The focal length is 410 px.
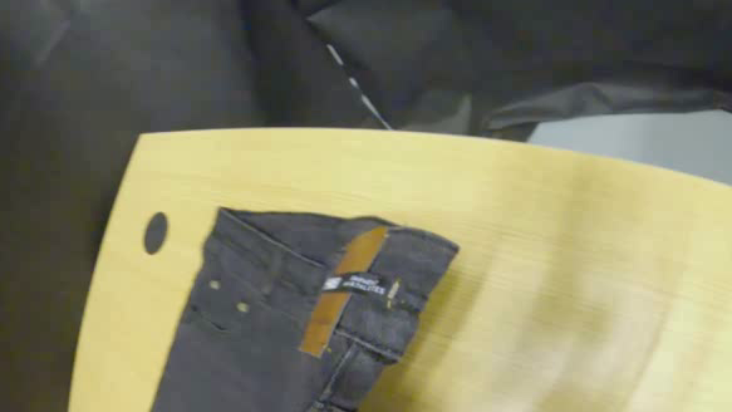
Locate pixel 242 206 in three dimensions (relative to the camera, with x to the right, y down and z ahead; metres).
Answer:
(-0.119, -0.001, 0.380)

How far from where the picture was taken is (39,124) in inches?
15.75

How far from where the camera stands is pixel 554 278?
0.746 ft

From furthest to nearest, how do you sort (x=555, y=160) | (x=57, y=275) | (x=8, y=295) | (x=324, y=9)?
(x=324, y=9)
(x=57, y=275)
(x=8, y=295)
(x=555, y=160)

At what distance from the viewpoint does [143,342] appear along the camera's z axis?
0.390 metres

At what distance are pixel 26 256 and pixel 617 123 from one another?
4.118 ft

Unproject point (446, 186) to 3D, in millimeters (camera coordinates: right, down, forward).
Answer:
(58, -17, 286)

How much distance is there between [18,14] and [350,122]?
0.739 m

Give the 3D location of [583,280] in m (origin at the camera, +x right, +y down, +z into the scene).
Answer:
(0.136, 0.045, 0.218)

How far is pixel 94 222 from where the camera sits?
0.496 meters

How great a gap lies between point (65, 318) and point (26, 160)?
0.902 ft

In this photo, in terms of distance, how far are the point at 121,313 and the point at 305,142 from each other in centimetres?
34.5

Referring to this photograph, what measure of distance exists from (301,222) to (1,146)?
0.424 m

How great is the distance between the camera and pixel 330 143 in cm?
35.3

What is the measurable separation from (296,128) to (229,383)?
277 mm

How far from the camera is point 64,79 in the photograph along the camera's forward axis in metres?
0.420

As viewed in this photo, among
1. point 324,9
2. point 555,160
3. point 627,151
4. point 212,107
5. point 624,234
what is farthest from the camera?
point 627,151

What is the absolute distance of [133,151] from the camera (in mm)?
540

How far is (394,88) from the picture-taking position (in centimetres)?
93.6

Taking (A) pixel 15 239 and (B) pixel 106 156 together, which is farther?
(B) pixel 106 156

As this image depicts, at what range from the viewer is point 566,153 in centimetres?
25.2

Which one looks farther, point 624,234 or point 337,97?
point 337,97

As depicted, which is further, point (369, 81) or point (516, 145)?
point (369, 81)
